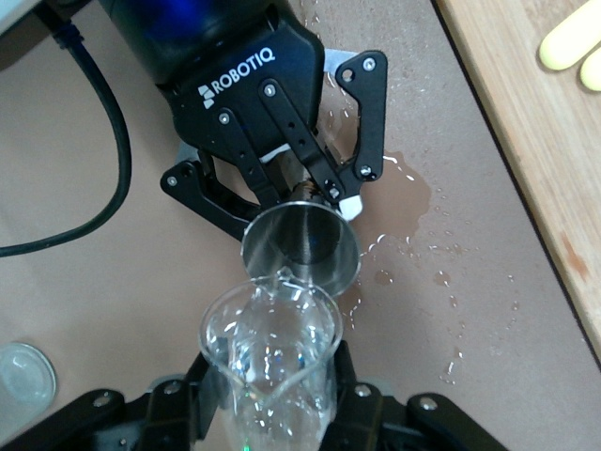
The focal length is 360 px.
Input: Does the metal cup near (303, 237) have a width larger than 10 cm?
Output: no
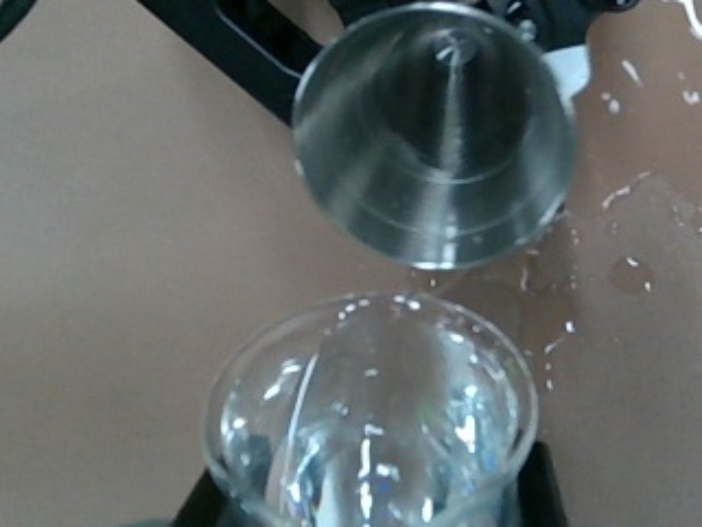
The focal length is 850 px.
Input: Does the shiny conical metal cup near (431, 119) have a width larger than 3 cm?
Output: yes
